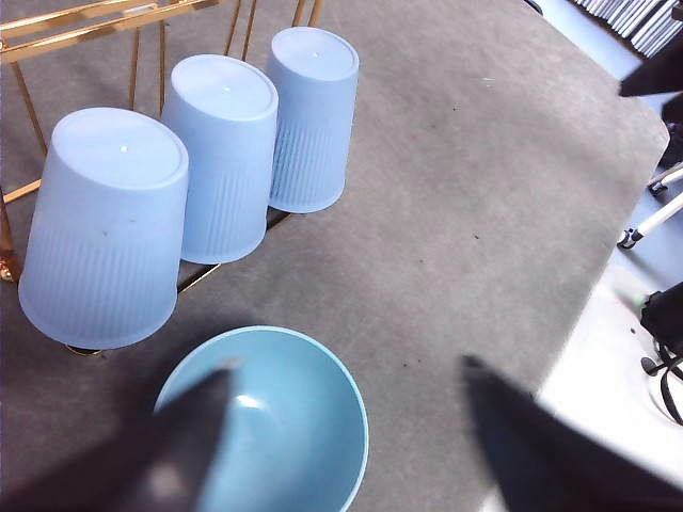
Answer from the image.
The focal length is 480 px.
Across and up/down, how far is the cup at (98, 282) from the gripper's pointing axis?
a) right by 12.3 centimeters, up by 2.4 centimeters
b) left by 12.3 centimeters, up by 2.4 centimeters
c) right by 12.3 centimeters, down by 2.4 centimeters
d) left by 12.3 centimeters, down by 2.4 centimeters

d

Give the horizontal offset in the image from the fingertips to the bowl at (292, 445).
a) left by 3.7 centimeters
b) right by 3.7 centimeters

a

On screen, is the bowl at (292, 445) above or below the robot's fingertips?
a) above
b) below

b

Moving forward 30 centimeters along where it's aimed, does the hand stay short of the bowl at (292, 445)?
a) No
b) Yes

a

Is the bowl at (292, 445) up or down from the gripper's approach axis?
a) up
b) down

b

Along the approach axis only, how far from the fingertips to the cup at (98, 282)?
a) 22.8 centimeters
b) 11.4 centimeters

b

